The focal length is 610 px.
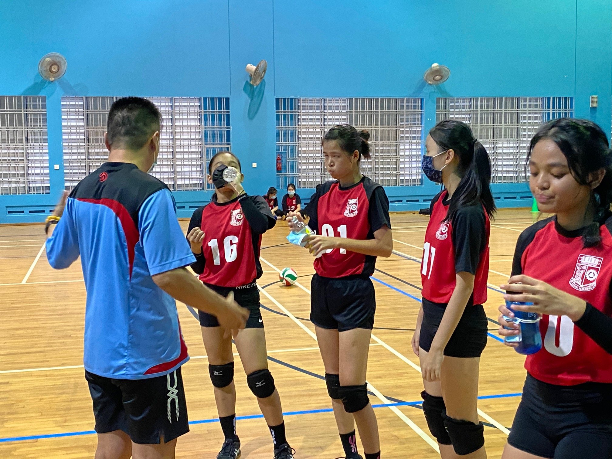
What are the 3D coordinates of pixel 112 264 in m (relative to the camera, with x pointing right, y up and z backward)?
(-0.78, -0.14, -2.46)

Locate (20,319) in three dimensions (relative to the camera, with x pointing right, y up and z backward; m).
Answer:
(-3.50, -1.10, -7.52)

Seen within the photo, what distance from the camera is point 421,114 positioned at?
61.9ft

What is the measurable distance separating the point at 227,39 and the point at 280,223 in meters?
5.40

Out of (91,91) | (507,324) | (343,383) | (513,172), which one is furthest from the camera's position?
(513,172)

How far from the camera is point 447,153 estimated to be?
3.04 metres

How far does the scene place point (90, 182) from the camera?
2523 millimetres

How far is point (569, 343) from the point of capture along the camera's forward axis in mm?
2055

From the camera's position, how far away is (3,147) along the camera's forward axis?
655 inches

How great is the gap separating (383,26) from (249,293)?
15.9 meters

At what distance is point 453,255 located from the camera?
116 inches

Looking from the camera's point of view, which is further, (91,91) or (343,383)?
(91,91)

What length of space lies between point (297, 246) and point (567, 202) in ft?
36.0

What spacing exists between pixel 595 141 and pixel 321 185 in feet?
7.43

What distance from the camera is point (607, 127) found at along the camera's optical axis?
782 inches

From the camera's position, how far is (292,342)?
6.53 meters

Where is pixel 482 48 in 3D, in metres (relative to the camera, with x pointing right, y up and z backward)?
(5.45, 5.58, -18.92)

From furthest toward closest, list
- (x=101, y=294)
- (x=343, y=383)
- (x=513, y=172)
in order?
(x=513, y=172)
(x=343, y=383)
(x=101, y=294)

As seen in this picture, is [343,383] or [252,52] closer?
[343,383]

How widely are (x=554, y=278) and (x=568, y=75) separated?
19.7m

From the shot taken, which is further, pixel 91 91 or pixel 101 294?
pixel 91 91

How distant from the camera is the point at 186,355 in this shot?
271 centimetres

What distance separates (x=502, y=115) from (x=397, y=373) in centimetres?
1583
